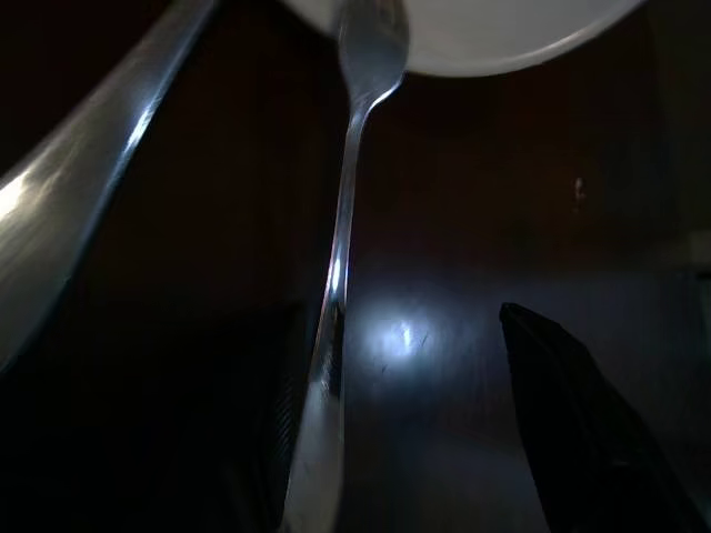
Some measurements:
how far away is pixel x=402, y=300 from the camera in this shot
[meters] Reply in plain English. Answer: Pixel x=402, y=300 sits 0.134m from the camera.
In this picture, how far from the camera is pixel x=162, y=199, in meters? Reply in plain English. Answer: Along the camera's viewing axis, pixel x=162, y=199 is 0.092m out.
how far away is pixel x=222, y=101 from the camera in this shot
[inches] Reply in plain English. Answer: Pixel x=222, y=101 has a depth from the camera of 4.0in.
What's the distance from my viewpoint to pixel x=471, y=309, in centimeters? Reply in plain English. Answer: From where the picture was taken, pixel x=471, y=309 is about 15.4cm away.
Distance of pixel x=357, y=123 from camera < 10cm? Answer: Nope.
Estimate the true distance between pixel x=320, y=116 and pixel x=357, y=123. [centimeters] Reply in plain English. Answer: The distance from pixel x=320, y=116 to pixel x=357, y=123 is 1.9cm.
